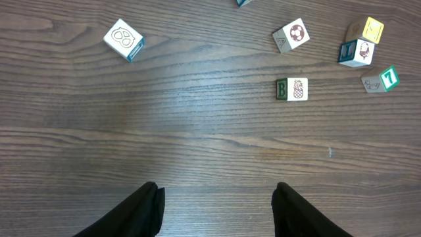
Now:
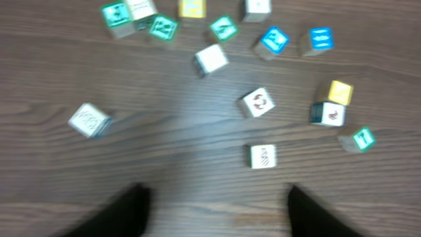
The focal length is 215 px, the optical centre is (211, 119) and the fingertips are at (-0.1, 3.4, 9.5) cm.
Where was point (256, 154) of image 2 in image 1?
[292, 86]
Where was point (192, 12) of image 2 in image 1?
out of view
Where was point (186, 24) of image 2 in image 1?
out of view
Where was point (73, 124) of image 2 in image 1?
[107, 42]
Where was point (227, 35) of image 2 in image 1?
out of view
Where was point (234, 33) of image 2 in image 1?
out of view
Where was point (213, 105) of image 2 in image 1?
[247, 37]
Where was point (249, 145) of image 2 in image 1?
[283, 79]
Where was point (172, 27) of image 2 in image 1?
out of view
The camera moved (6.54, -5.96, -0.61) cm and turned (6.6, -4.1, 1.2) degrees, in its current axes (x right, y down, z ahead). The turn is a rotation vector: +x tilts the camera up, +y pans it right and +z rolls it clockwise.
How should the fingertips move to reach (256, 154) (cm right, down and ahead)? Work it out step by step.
Same point in image 1: (292, 86)
Lens distortion: small
Corrected for the turn = (292, 86) rotated by (-6.6, 4.1, -1.2) degrees = (309, 109)
Shift in x = 309 - 256 = 53 px
Pixels from centre = 309 - 211 = 98 px
Depth = (focal length * move right - pixels from centre * move ahead) / shift = (215 * 6.54 - 98 * (-0.61)) / 53 = (1406.1 - (-59.78)) / 53 = 1465.88 / 53 = 27.7 cm
Right of the camera = (x - centre x) * depth / focal length = (256 - 211) * 27.7 / 215 = 5.8 cm
Down from the camera = (y - centre y) * depth / focal length = (154 - 119) * 27.7 / 215 = 4.5 cm
Offset = (right, down, depth) - fingertips = (5.8, 4.5, 27.7) - (-0.1, 3.4, 9.5) = (5.9, 1.1, 18.2) cm
Between the fingers? no
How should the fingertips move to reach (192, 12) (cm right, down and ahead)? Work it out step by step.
Same point in image 1: out of view, so can't triangulate
Depth by eye: about 27.3 cm
Right of the camera = (x - centre x) * depth / focal length = (192 - 211) * 27.3 / 215 = -2.4 cm
Down from the camera = (y - centre y) * depth / focal length = (12 - 119) * 27.3 / 215 = -13.6 cm
Offset = (right, down, depth) - fingertips = (-2.4, -13.6, 27.3) - (-0.1, 3.4, 9.5) = (-2.3, -17.0, 17.8) cm
Between the fingers? no
